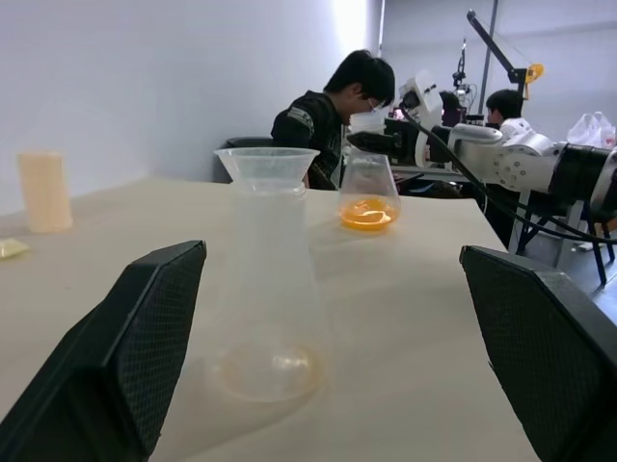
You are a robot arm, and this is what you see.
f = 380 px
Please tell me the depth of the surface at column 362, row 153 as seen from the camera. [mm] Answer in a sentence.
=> The camera is separated from the surface at column 362, row 153 by 479 mm.
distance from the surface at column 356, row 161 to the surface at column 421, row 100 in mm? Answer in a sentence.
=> The vector from the surface at column 356, row 161 to the surface at column 421, row 100 has a length of 114 mm.
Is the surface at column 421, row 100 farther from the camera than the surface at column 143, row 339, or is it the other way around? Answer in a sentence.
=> Depth comparison of the surface at column 421, row 100 and the surface at column 143, row 339: the farther is the surface at column 421, row 100.
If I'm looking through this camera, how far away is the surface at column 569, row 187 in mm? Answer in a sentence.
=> The z-distance from the camera to the surface at column 569, row 187 is 342 mm.
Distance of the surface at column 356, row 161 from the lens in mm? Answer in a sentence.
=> From the look of it, the surface at column 356, row 161 is 486 mm from the camera.
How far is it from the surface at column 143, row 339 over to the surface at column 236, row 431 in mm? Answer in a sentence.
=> A string stretched from the surface at column 143, row 339 to the surface at column 236, row 431 would measure 149 mm.
